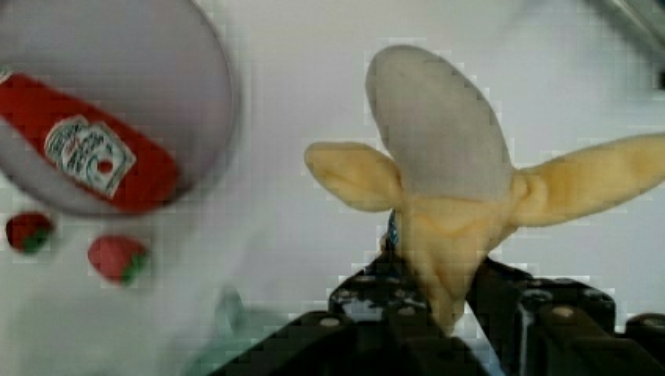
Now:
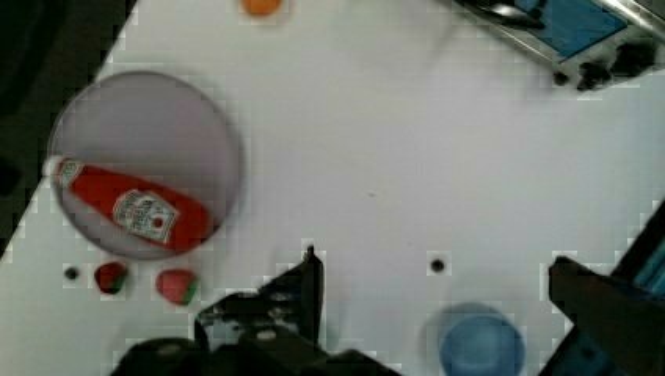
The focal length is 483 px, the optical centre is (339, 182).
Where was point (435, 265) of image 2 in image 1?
hidden
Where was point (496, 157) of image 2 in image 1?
hidden
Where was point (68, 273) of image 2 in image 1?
out of view
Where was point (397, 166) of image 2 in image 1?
hidden
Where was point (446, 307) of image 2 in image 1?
out of view
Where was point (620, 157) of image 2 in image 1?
out of view
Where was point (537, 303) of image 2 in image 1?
out of view
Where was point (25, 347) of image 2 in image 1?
out of view
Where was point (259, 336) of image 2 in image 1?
on the gripper
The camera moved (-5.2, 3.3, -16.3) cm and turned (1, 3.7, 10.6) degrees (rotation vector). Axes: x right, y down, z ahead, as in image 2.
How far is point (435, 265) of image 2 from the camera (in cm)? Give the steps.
Match in image 1: hidden, so can't triangulate
Estimated depth ≈ 62.4 cm
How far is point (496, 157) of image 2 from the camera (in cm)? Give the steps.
Match in image 1: hidden, so can't triangulate
Estimated depth ≈ 63.4 cm
